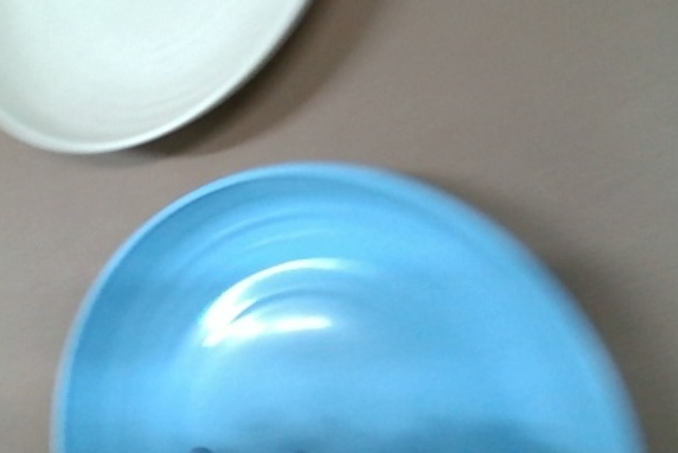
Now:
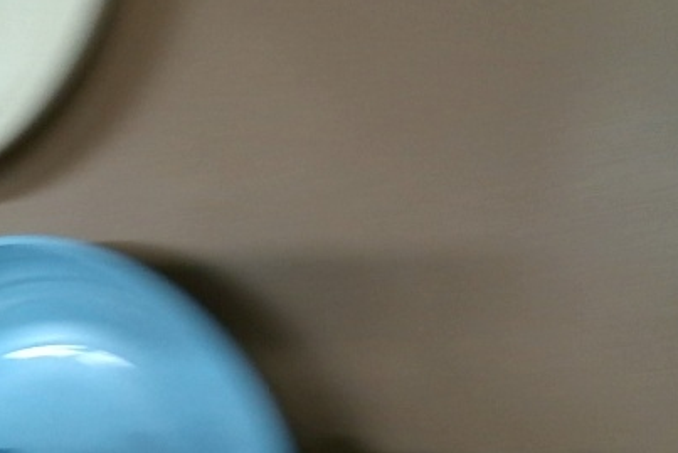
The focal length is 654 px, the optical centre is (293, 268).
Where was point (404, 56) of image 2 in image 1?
out of view
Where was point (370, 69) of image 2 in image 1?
out of view
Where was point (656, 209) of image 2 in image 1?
out of view
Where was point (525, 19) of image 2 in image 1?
out of view
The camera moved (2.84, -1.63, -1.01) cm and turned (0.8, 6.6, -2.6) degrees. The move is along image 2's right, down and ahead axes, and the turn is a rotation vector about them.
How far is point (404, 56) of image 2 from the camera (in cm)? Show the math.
Match in image 1: out of view, so can't triangulate
Depth by eye ≈ 20.5 cm
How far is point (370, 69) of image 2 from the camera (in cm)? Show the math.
Match in image 1: out of view, so can't triangulate
Depth by eye ≈ 20.9 cm
